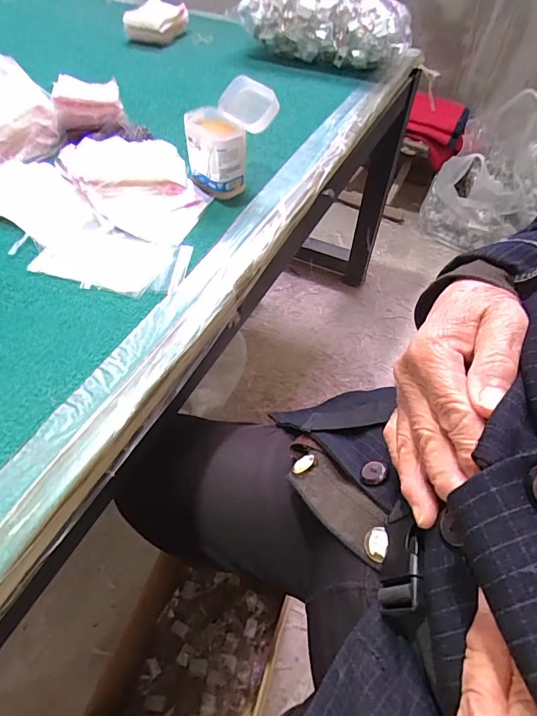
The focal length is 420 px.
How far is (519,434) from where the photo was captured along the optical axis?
17.6 cm

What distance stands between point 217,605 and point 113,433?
55.0 cm

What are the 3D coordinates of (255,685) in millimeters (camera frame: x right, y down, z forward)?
(-19, 482, 621)

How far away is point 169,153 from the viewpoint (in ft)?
1.60

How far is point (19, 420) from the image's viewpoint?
287 millimetres

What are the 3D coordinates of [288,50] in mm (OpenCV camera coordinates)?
(35, -533, 718)

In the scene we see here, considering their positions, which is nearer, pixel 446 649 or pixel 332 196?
pixel 446 649

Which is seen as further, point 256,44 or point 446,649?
point 256,44

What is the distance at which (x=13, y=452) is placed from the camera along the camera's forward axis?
275 millimetres

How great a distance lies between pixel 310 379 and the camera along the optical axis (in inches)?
40.33

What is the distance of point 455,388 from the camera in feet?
0.70

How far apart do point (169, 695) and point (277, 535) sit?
447 mm

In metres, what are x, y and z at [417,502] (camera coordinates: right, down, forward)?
(0.081, 0.079, 0.229)

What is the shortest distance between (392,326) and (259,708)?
873 mm

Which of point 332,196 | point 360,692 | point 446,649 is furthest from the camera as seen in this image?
point 332,196

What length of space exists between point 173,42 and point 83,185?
51.5 cm

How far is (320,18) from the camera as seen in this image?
660 mm

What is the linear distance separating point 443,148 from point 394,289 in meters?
0.49

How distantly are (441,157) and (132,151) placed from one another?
1200mm

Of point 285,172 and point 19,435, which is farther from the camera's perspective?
point 285,172

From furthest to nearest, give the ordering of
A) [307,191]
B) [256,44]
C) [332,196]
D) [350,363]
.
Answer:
1. [350,363]
2. [256,44]
3. [332,196]
4. [307,191]

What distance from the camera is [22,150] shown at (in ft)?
1.58

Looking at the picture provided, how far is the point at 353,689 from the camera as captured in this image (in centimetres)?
23.2
